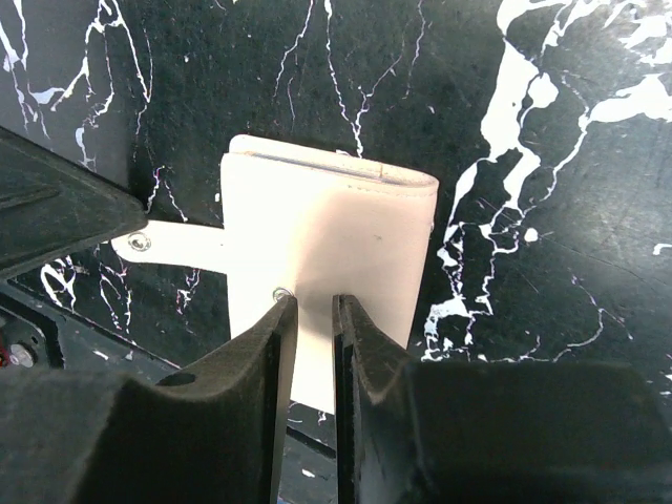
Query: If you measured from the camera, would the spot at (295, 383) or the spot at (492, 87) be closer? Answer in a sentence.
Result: Pretty sure it's the spot at (492, 87).
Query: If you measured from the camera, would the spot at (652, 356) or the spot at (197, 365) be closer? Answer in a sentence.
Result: Pretty sure it's the spot at (197, 365).
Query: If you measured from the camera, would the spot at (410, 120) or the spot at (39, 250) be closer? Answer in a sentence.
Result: Pretty sure it's the spot at (410, 120).
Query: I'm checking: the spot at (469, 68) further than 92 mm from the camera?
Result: Yep
